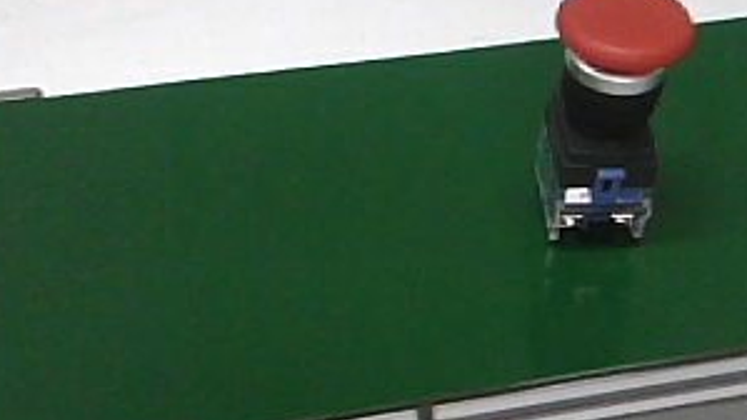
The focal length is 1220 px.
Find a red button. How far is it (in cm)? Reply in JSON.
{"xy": [623, 26], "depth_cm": 32.6}
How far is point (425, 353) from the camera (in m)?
0.347
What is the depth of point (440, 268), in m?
0.370
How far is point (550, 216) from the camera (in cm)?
37.5
